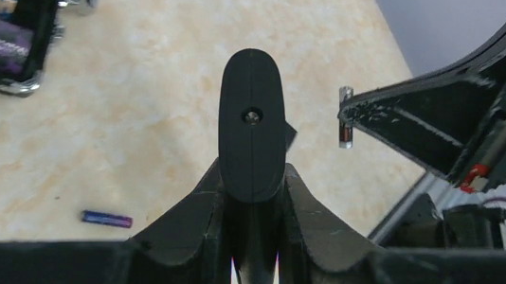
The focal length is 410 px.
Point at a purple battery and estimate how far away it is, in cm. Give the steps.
Pixel: (92, 218)
Endpoints: (81, 215), (132, 223)
Apparent size = √((132 - 81)² + (223 - 215)²) = 52 px
Physical size ≈ 4.4 cm
Depth = focal length · physical size / apparent size = 410 · 4.4 / 52 = 34.7 cm
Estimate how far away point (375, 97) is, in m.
0.267
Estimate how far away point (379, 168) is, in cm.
61.8
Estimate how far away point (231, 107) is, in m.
0.094
